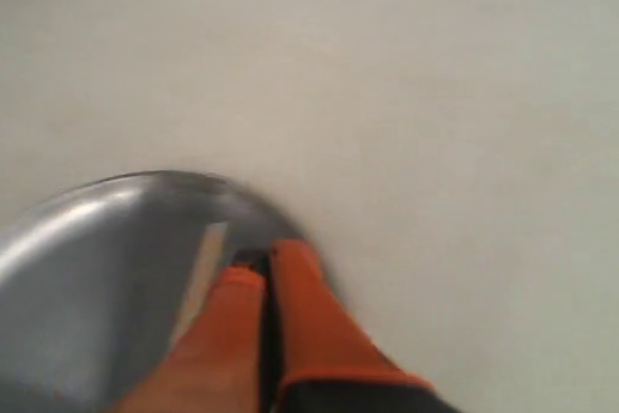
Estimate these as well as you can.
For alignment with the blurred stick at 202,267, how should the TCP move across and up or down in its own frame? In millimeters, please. left: 35 mm, down: 125 mm
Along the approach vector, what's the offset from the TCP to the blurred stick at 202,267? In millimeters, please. 204 mm
